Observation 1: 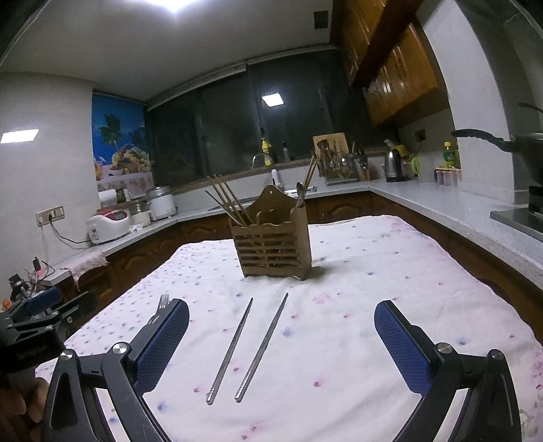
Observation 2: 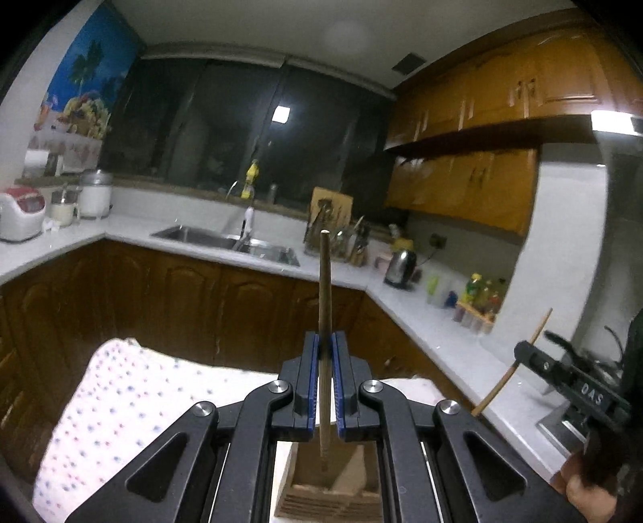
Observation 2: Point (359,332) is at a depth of 4.1ft.
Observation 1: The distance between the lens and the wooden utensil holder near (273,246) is 1.4ft.
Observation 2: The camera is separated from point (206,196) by 4.8ft.
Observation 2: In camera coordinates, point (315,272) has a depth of 4.0ft.
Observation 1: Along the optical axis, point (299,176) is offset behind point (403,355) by 6.2ft.
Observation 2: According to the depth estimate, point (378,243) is 6.0ft from the camera.
